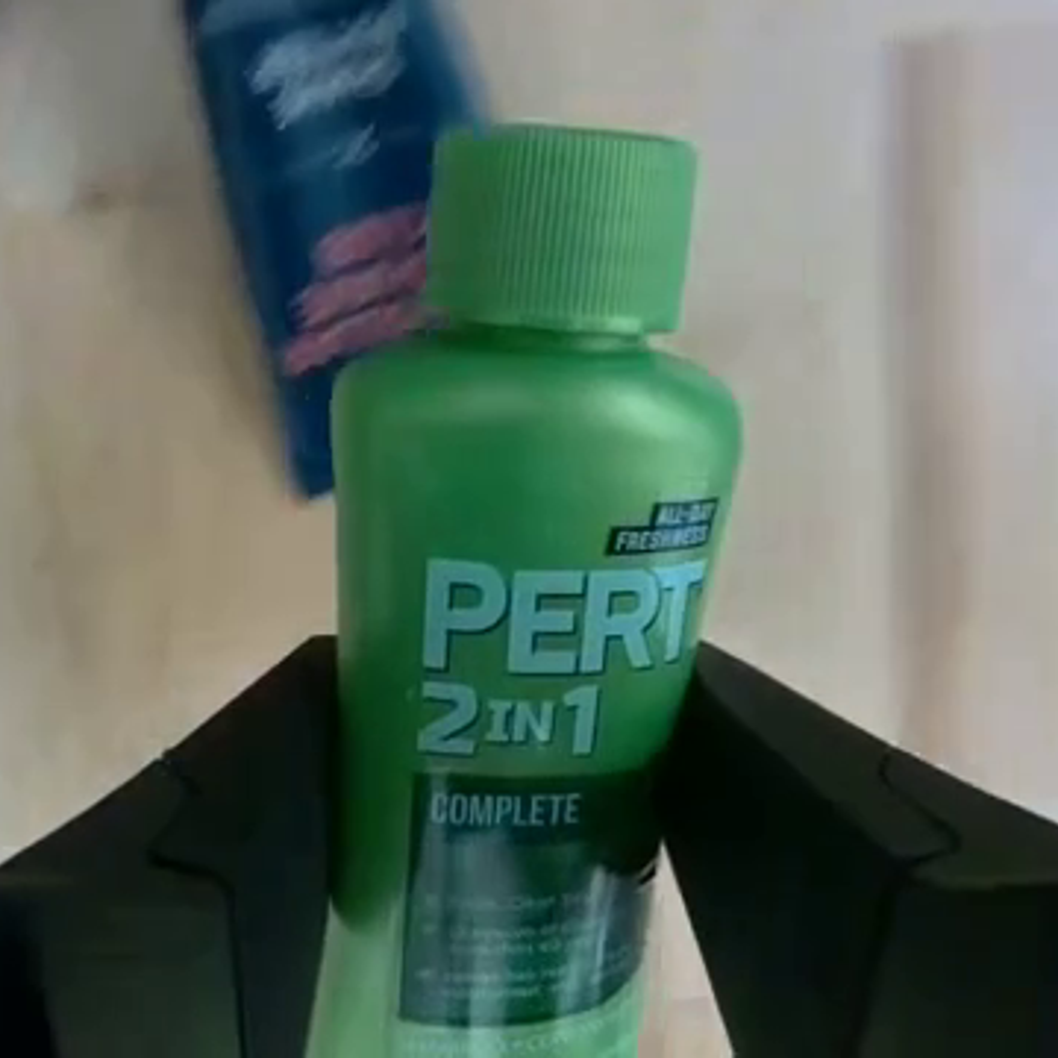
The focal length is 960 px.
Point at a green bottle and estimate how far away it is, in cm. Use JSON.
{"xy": [530, 562], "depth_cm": 8.2}
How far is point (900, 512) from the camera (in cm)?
15.5
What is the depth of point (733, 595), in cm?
15.6
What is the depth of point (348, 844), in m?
0.091
